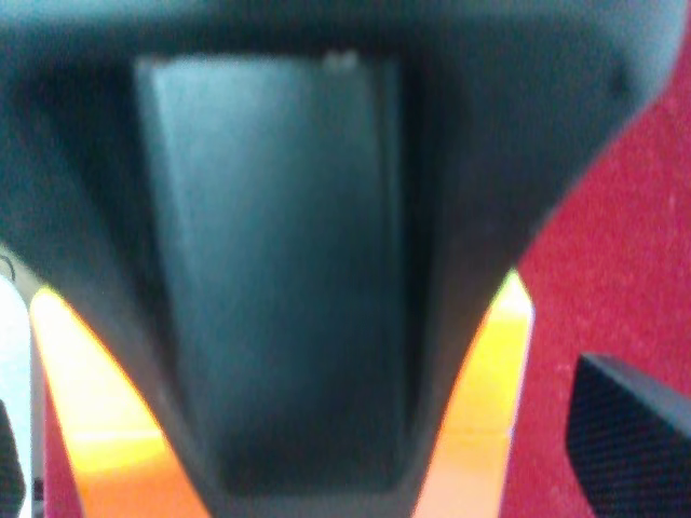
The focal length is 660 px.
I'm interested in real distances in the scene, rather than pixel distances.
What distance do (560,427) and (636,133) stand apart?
167 mm

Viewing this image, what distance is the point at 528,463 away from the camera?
356 millimetres

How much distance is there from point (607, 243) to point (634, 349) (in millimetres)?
59

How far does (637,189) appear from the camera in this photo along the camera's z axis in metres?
0.36

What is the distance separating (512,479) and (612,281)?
0.12 meters

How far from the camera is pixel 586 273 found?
1.176ft

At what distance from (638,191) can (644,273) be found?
1.76 inches

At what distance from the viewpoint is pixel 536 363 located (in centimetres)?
36.5

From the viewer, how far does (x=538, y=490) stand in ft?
1.16

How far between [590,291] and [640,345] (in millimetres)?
40

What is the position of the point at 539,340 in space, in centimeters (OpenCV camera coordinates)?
(10.2, 3.7, 36.2)

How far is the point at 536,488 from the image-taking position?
1.160 ft

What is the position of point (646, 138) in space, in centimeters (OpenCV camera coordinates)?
(16.1, -7.4, 36.7)

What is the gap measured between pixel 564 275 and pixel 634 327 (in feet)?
0.16

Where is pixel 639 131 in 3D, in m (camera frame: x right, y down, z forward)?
(0.158, -0.078, 0.368)

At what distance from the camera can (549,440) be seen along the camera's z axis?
360 millimetres

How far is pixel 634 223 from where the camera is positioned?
362mm

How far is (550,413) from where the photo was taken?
0.36 m
